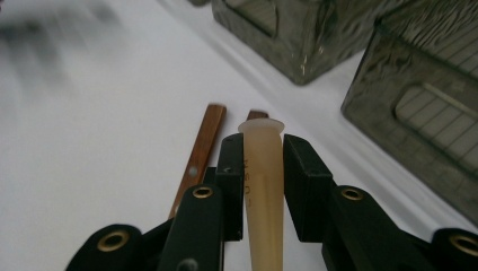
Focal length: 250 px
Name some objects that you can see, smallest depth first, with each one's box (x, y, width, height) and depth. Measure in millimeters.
clear gray plastic bin: [342, 0, 136, 225]; 132 mm
clear gray plastic bin: [212, 0, 194, 85]; 178 mm
brown wooden handle: [168, 104, 59, 114]; 192 mm
brown wooden handle: [247, 110, 21, 10]; 197 mm

